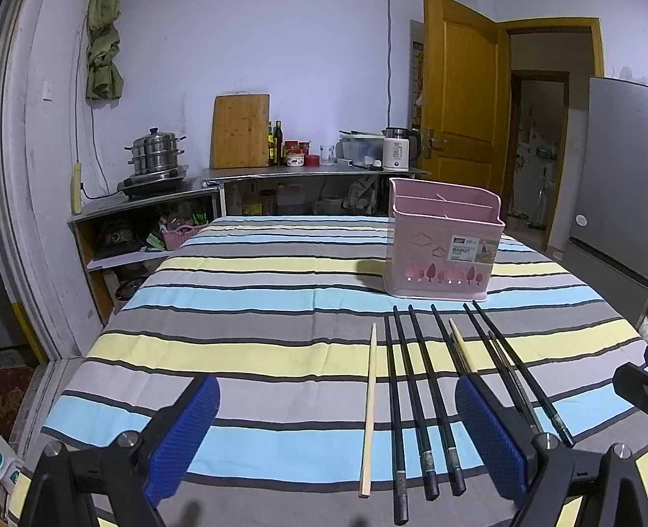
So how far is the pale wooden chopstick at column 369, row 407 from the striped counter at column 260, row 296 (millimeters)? approx. 205 mm
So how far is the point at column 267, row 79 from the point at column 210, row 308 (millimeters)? approx. 1647 mm
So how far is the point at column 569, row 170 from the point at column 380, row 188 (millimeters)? approx. 2099 mm
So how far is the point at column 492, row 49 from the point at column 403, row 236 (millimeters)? approx. 2138 mm
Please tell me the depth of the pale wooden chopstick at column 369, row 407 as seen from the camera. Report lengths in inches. approx. 8.7 in
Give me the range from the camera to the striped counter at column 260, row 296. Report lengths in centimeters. approx. 37.3 cm
